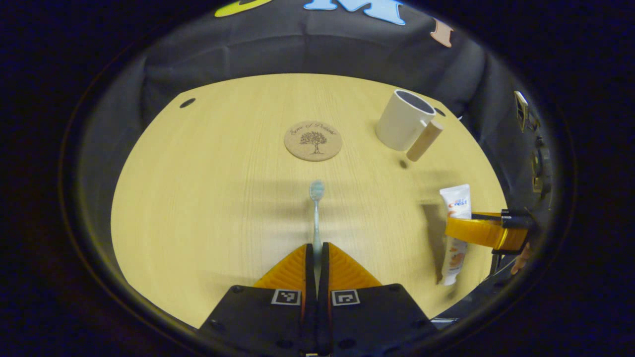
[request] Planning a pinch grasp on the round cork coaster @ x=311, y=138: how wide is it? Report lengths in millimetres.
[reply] 93 mm
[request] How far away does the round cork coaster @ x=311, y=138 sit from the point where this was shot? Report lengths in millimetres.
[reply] 249 mm
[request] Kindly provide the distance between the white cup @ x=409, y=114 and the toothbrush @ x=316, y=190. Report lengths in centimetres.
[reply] 18.6 cm
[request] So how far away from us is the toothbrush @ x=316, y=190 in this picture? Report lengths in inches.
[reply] 6.9 in
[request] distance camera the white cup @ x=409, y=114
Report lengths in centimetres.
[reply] 18.7 cm
